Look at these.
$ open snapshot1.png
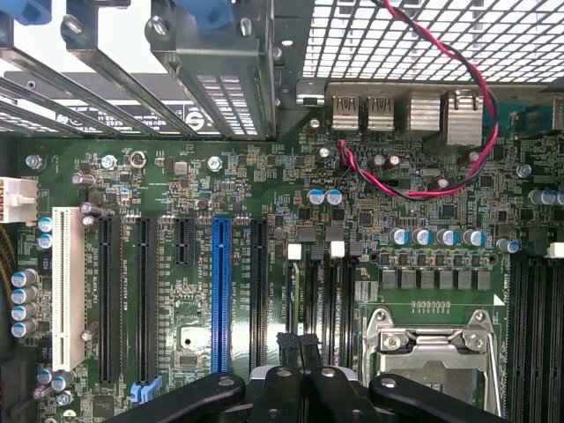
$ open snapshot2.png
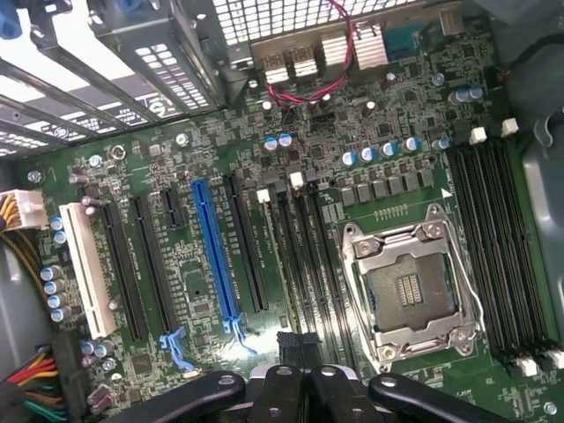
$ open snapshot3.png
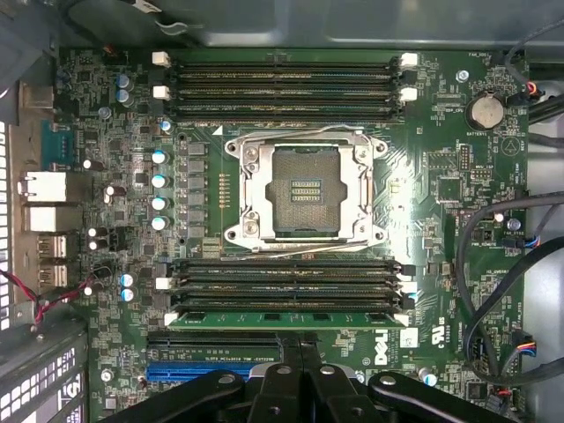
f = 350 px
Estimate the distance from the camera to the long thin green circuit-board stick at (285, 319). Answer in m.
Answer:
0.207m
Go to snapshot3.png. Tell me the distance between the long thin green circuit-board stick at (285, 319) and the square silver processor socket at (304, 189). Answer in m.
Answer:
0.081m
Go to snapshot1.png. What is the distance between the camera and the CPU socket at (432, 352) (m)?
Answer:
0.186m
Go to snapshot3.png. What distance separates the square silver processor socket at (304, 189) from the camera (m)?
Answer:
0.220m
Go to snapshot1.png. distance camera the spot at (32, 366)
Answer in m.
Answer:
0.186m
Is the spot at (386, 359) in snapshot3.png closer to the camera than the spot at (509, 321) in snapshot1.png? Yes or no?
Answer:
no
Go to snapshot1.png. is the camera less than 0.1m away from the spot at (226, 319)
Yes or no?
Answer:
no
